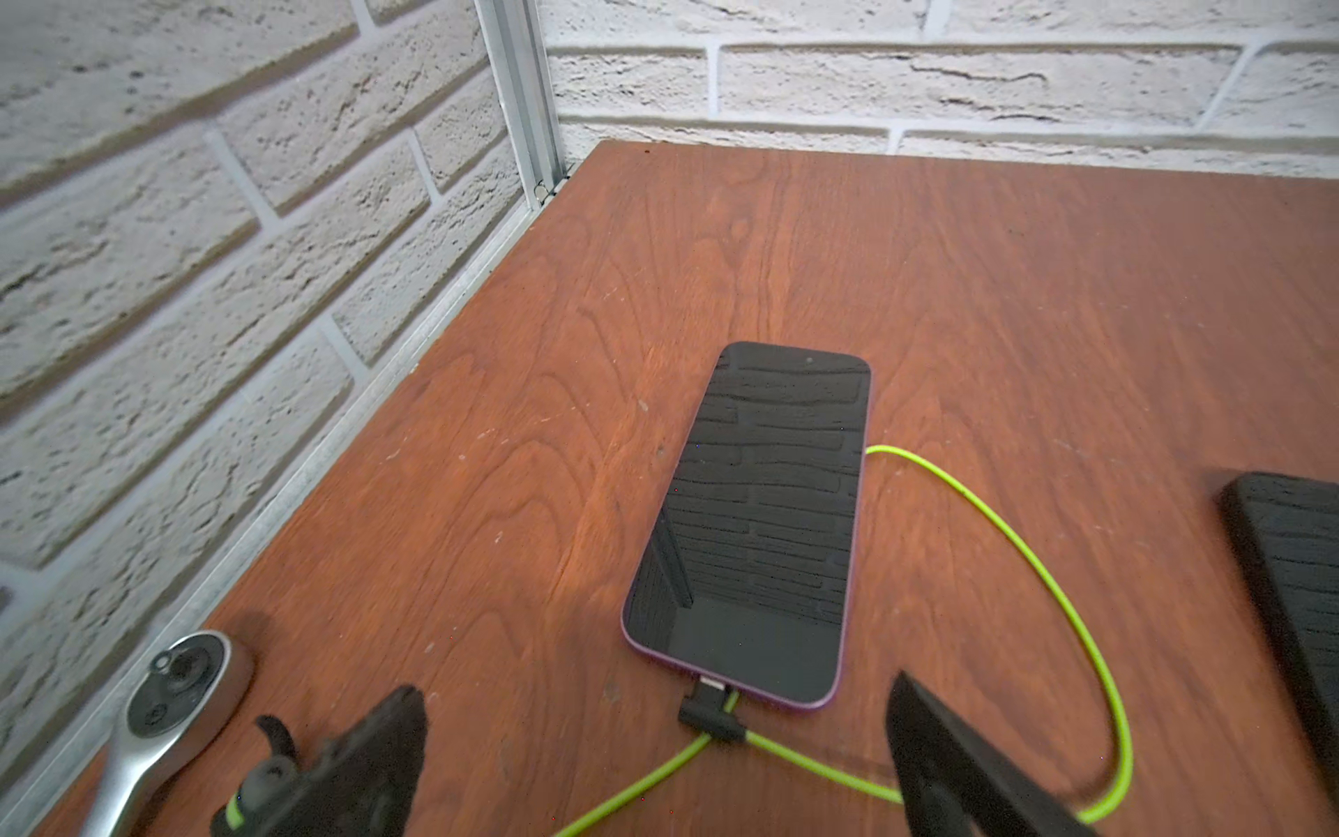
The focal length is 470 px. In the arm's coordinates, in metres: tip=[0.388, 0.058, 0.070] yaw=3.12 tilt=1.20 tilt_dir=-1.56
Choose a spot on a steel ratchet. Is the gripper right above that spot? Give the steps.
Steel ratchet: pixel (175, 695)
Going straight down, the gripper lands at: (674, 754)
Gap right in the image ≈ -0.158 m
Gap up in the image ≈ 0.014 m
Image right, in the arm's axes = (cos(yaw), sin(yaw)) = (cos(3.12), sin(3.12)) = (-1.000, 0.022)
Image up, in the arm's axes = (-sin(yaw), cos(yaw)) = (-0.022, -1.000)
Move = gap right × image right + gap up × image up = -0.158 × (-1.000, 0.022) + 0.014 × (-0.022, -1.000) = (0.158, -0.017) m
Goal = tip + move = (0.388, 0.058) + (0.158, -0.017) = (0.546, 0.041) m
Length of the move = √(0.158² + (-0.017)²) = 0.159 m
Lined up (within 0.02 m)? 0.159 ≥ 0.02, so no
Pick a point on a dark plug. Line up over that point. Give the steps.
Dark plug: pixel (715, 715)
Going straight down, the gripper lands at: (674, 754)
Gap right in the image ≈ 0.012 m
Gap up in the image ≈ 0.008 m
Image right, in the arm's axes = (cos(yaw), sin(yaw)) = (cos(3.12), sin(3.12)) = (-1.000, 0.022)
Image up, in the arm's axes = (-sin(yaw), cos(yaw)) = (-0.022, -1.000)
Move = gap right × image right + gap up × image up = 0.012 × (-1.000, 0.022) + 0.008 × (-0.022, -1.000) = (-0.012, -0.008) m
Goal = tip + move = (0.388, 0.058) + (-0.012, -0.008) = (0.376, 0.050) m
Length of the move = √((-0.012)² + (-0.008)²) = 0.014 m
Already lined up (within 0.02 m)? 0.014 < 0.02, so yes
